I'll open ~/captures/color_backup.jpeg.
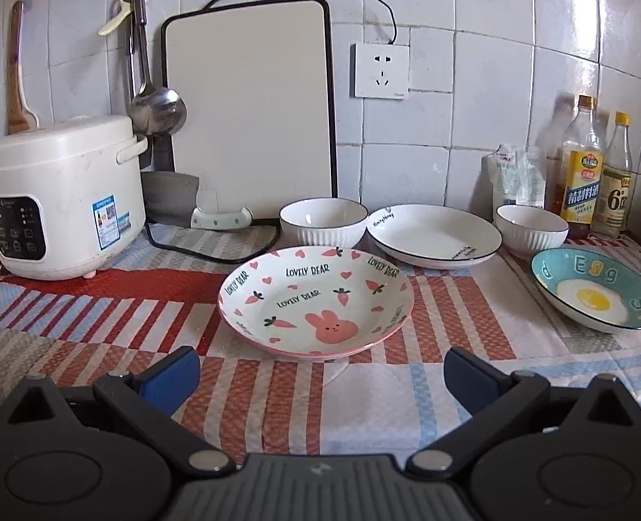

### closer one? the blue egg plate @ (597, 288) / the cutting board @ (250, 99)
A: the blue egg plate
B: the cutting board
A

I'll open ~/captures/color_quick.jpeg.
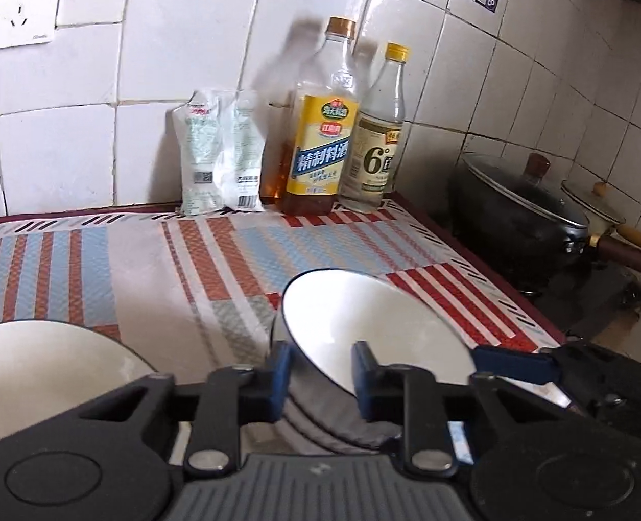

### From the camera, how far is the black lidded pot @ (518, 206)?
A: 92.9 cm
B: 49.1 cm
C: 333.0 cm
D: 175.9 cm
B

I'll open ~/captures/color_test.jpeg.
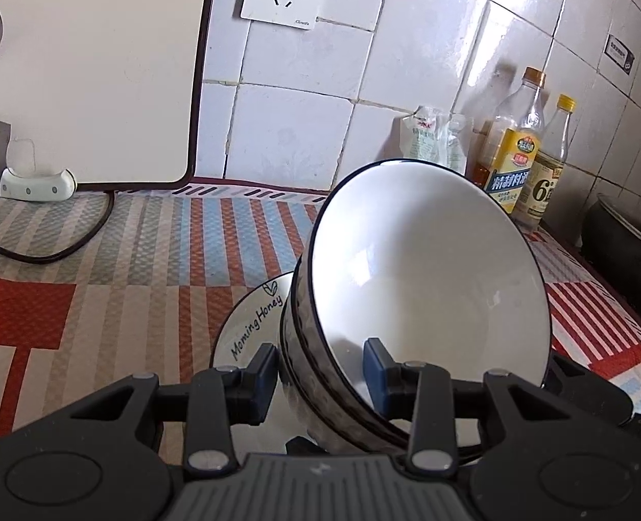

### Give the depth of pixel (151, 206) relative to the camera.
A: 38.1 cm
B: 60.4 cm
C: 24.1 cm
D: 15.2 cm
A

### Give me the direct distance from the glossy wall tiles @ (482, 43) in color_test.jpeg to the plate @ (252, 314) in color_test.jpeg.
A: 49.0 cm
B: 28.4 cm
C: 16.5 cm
A

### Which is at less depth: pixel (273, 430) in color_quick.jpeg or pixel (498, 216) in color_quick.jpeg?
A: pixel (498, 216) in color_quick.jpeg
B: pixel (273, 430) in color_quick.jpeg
B

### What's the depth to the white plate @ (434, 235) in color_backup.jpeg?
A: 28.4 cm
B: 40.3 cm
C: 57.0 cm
C

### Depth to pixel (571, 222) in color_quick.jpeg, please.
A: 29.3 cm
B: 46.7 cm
B

